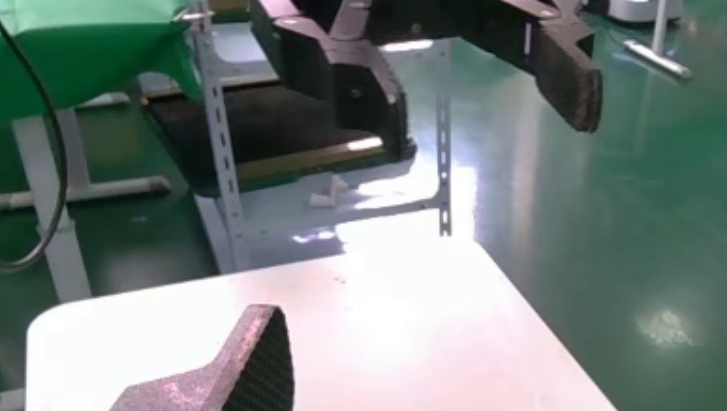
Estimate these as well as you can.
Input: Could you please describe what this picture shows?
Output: Dark gripper parts reach into view around a pale work surface, with a metal shelving unit, a green covering and a shiny green floor behind it.
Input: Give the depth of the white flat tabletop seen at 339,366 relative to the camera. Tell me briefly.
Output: 0.92 m, roughly.
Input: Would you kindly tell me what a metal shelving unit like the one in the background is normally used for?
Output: It is normally used for storing and organising items.
